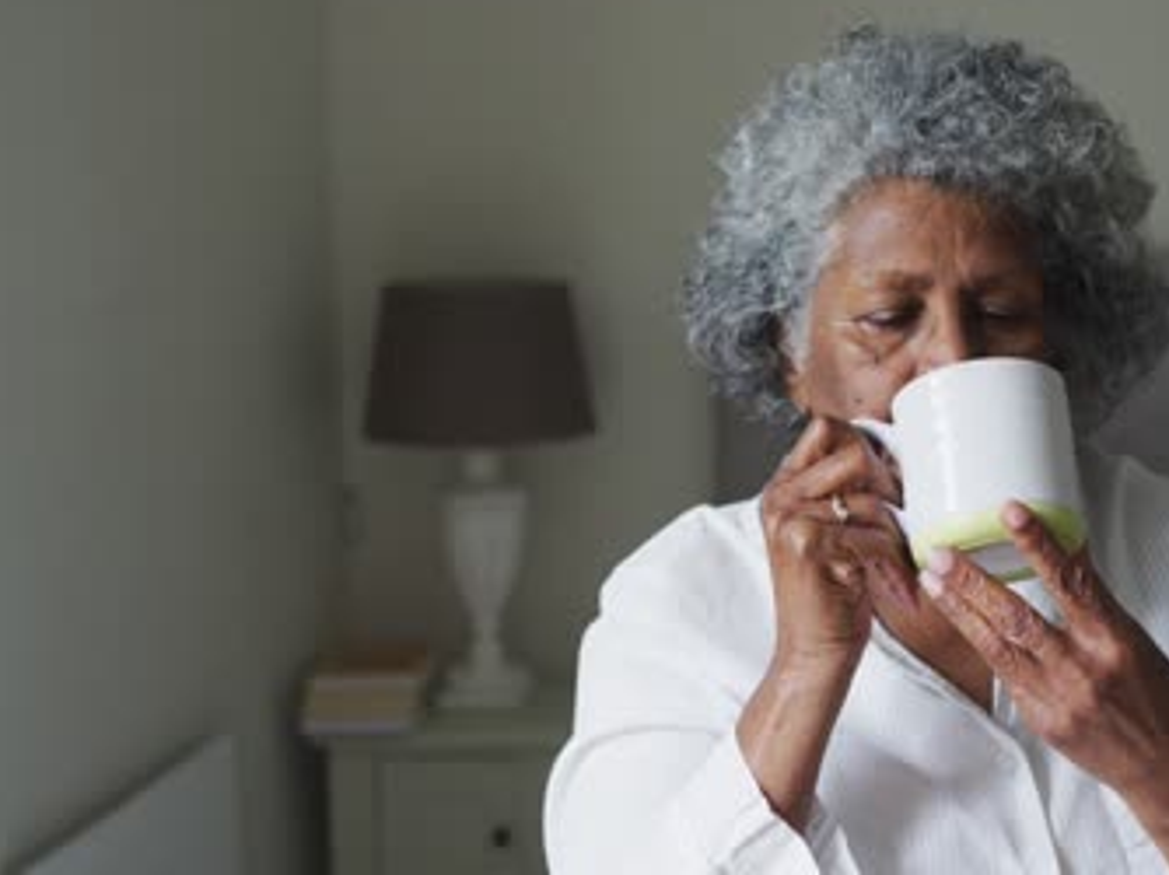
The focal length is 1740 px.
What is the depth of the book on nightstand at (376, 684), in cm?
263.7
